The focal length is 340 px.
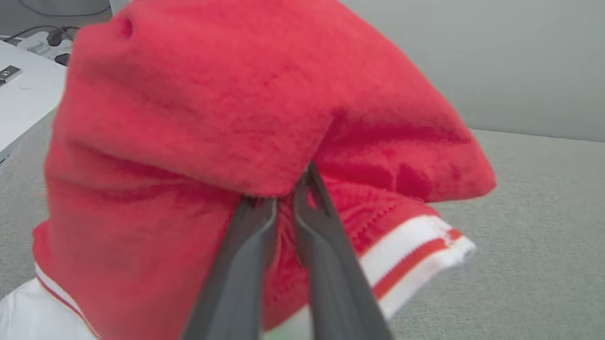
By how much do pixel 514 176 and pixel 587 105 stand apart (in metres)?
0.393

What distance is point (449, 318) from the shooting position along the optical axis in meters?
0.257

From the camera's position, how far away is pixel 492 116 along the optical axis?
634mm

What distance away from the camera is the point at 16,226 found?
235mm

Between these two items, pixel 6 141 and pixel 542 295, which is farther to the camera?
pixel 6 141

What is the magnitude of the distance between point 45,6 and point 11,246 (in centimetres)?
98.5

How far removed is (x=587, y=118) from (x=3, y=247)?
2.819ft

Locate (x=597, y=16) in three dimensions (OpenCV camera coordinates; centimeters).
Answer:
(41.0, -21.2, 47.2)

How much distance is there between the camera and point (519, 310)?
0.274m

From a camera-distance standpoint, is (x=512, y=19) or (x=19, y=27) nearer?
(x=512, y=19)

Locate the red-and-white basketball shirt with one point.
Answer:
(218, 87)

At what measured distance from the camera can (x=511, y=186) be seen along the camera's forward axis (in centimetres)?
35.5

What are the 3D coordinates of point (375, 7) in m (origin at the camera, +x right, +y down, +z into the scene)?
(0.101, -0.224, 0.458)

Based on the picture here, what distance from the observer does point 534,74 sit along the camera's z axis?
55.5 centimetres

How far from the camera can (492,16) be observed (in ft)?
1.547

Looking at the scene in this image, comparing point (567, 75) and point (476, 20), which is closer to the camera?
point (476, 20)

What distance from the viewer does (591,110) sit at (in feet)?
2.049

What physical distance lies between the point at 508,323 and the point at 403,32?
38.5 cm
